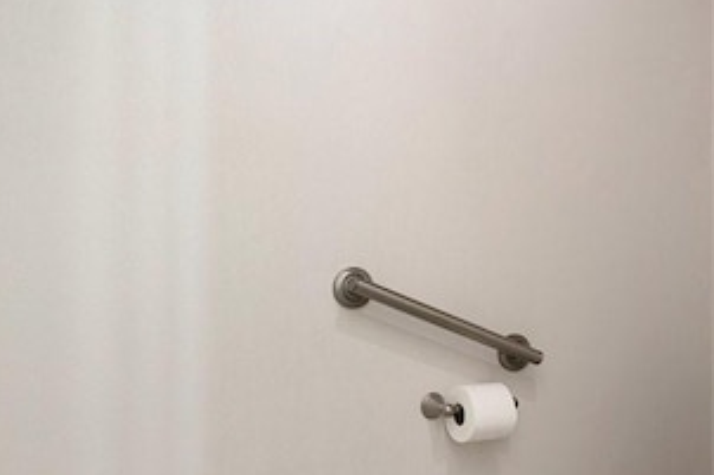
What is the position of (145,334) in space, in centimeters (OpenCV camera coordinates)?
(-36, 17, 132)

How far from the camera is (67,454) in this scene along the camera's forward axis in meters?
1.26

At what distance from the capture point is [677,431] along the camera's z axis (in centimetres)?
186

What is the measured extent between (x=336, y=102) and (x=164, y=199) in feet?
1.25

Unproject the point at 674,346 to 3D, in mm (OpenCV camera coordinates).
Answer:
(773, 265, 1876)

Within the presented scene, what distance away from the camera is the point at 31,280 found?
4.11ft

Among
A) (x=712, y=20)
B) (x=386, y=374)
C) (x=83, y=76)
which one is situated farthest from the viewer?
(x=712, y=20)

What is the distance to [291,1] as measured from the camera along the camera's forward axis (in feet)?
4.79

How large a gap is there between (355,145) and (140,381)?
1.94 ft

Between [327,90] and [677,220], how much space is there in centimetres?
96

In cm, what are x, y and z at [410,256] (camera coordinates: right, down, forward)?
(11, 4, 156)

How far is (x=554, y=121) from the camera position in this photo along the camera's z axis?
5.70 ft

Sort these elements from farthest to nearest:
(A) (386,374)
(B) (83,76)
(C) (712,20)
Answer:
(C) (712,20) → (A) (386,374) → (B) (83,76)

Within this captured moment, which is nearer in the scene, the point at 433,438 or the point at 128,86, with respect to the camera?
the point at 128,86

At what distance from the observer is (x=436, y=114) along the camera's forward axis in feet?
5.24

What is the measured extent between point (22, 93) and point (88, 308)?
36 cm

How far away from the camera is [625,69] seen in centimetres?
183

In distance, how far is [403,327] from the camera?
5.08ft

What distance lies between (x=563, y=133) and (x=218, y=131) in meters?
0.79

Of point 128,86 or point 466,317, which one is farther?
point 466,317

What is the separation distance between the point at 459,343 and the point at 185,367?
0.57 metres

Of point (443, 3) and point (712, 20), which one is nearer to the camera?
point (443, 3)

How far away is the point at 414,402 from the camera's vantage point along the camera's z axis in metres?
1.55
